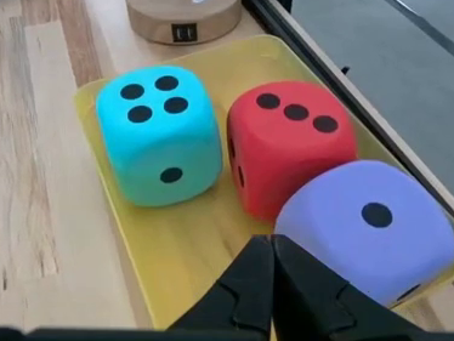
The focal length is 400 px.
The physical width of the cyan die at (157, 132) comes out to 8.2 cm.
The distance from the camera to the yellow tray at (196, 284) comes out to 28.3 cm.
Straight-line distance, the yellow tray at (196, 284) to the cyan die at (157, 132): 11.1 cm.
